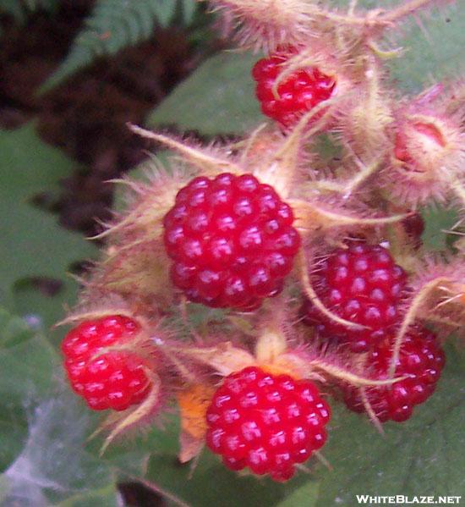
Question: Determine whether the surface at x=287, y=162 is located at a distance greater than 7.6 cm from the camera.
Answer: Yes

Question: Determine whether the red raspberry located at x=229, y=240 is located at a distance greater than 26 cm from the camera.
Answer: No

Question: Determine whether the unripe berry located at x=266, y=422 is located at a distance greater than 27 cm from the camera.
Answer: No

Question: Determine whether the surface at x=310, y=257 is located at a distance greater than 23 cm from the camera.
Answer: No

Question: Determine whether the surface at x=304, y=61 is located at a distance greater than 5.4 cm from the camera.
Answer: Yes

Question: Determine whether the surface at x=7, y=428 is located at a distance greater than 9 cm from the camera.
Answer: Yes

